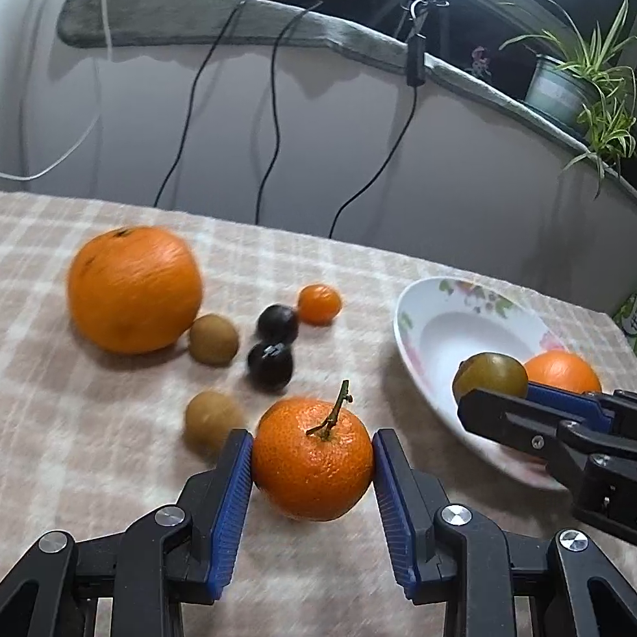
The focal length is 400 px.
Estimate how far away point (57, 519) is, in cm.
12.1
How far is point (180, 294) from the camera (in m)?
0.183
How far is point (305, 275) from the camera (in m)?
0.295
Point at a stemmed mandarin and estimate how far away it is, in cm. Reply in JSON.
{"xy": [313, 459], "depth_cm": 10.4}
